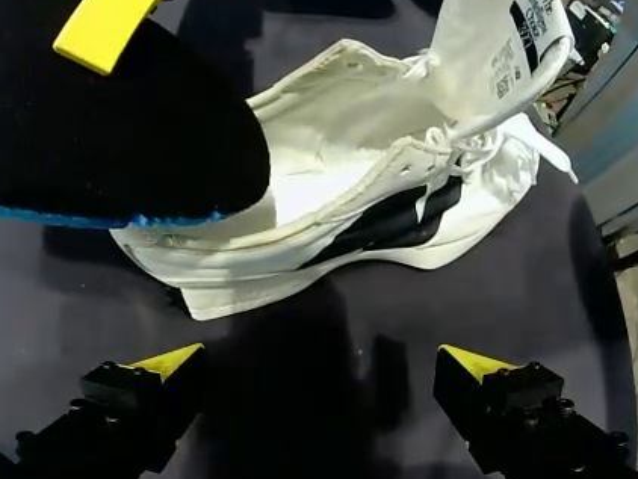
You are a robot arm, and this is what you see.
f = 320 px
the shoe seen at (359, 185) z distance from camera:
4.6 inches
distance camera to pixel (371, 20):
12.0 inches
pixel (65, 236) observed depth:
7.7 inches
